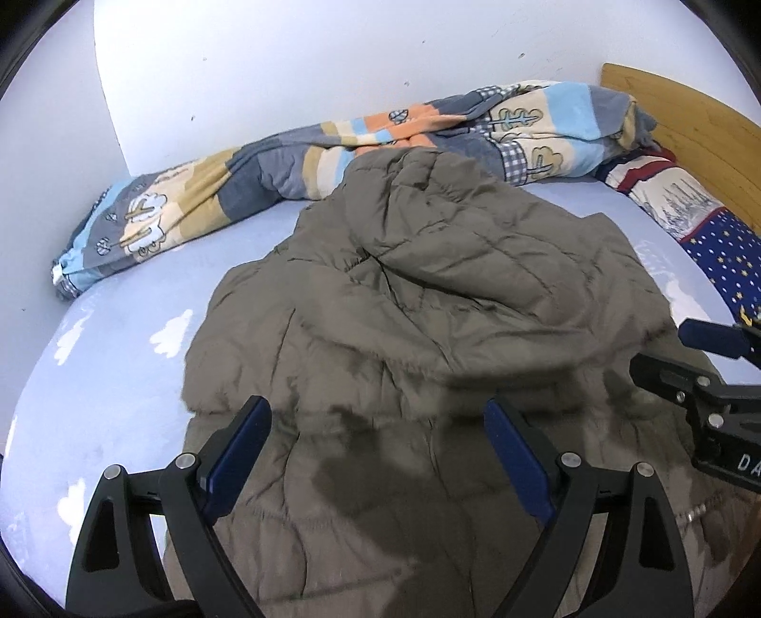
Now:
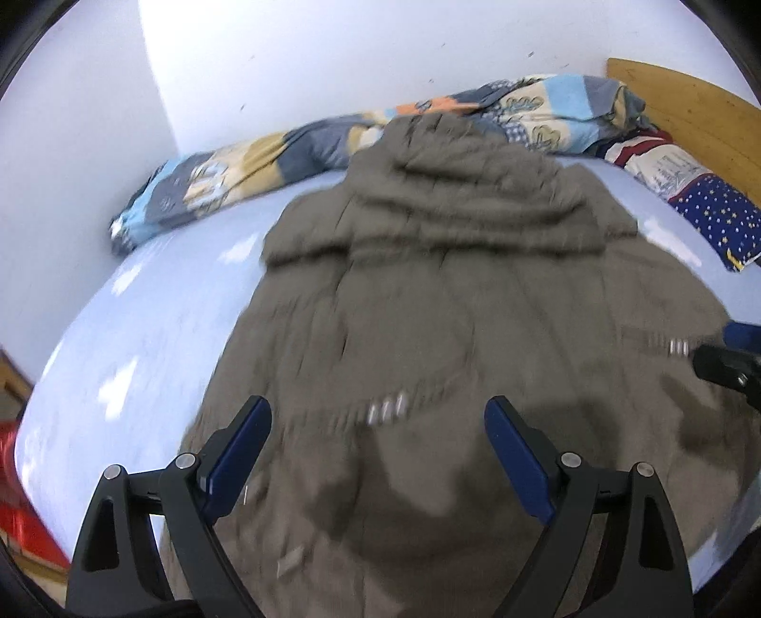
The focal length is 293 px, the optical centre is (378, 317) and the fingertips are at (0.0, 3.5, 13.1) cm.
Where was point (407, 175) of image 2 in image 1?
[381, 270]
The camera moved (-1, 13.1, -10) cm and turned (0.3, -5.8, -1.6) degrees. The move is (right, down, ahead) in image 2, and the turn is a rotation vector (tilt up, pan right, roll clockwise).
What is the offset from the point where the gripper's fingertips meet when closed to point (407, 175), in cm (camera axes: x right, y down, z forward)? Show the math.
Same point in image 1: (381, 270)
Lens distortion: too large to triangulate
Depth ≈ 29.5 cm
Right of the camera ≈ 3.2 cm
Down from the camera ≈ -15.8 cm
From the fingertips = (right, down, depth) - fingertips = (3.2, -15.8, 29.5) - (0.0, 3.5, 13.1) = (3.2, -19.3, 16.4) cm
Between the fingers? no
